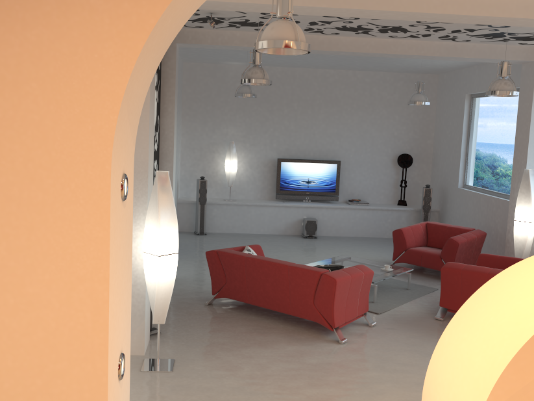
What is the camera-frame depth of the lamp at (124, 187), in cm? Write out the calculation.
Opposite edges: (124, 173), (124, 201)
Real span parallel to the image plane ≈ 10.4 cm
Span in the image = 201 - 173 = 28 px
Focal length ≈ 580 px
Depth = focal length × real span / span in the image = 580 × 10.4 / 28 = 215.4 cm
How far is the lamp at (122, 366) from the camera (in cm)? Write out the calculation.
Opposite edges: (122, 352), (120, 380)
Real span parallel to the image plane ≈ 10.6 cm
Span in the image = √((122 - 120)² + (380 - 352)²) = 28 px
Depth = focal length × real span / span in the image = 580 × 10.6 / 28 = 219.6 cm
